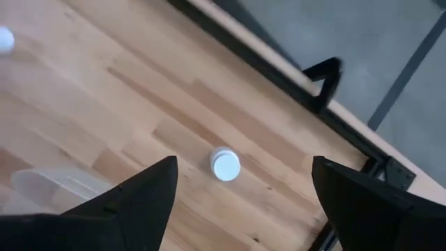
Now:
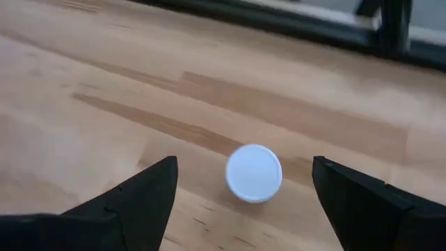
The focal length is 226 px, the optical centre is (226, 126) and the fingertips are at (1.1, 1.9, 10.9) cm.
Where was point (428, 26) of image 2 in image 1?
[339, 103]
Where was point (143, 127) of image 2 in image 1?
[158, 109]
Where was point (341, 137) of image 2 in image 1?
[274, 149]
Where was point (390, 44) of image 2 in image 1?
[317, 107]
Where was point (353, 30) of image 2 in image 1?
[303, 91]
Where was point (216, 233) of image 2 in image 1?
[192, 183]
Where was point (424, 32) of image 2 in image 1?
[336, 105]
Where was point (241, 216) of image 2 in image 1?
[209, 178]
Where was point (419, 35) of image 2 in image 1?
[332, 107]
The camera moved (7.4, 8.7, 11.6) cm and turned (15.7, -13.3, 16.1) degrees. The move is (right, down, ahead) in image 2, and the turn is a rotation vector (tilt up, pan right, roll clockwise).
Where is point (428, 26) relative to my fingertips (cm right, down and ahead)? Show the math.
Same point in image 1: (339, 103)
Lens distortion: small
Without the rotation = (339, 103) rotated by (-15.7, 13.3, -16.1) degrees = (408, 123)
Parallax in y = 123 − 26 = 97 px
Pixels from centre = 123 − 126 = -3 px
Depth = (focal length × move down − pixels from centre × move ahead) / parallax = (226 × 8.7 − (-3) × 11.6) / 97 = (1966.2 − (-34.8)) / 97 = 2001 / 97 = 20.6 cm
Right of the camera ≈ 18.6 cm
Down from the camera ≈ -9.2 cm
From the fingertips = (right, down, depth) − fingertips = (18.6, -9.2, 20.6) − (1.1, 1.9, 10.9) = (17.5, -11.1, 9.7) cm
Between the fingers? no
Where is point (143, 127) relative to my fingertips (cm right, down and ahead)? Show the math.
Same point in image 1: (158, 109)
Lens distortion: small
Without the rotation = (158, 109) rotated by (-15.7, 13.3, -16.1) degrees = (218, 183)
Parallax in x = 218 − 143 = 75 px
Pixels from centre = 218 − 226 = -8 px
Depth = (focal length × move right − pixels from centre × move ahead) / parallax = (226 × 7.4 − (-8) × 11.6) / 75 = (1672.4 − (-92.8)) / 75 = 1765.2 / 75 = 23.5 cm
Right of the camera = (x − centre x) × depth / focal length = (143 − 226) × 23.5 / 226 = -8.6 cm
Down from the camera = (y − centre y) × depth / focal length = (127 − 126) × 23.5 / 226 = 0.1 cm
From the fingertips = (right, down, depth) − fingertips = (-8.6, 0.1, 23.5) − (1.1, 1.9, 10.9) = (-9.7, -1.8, 12.6) cm
Between the fingers? no
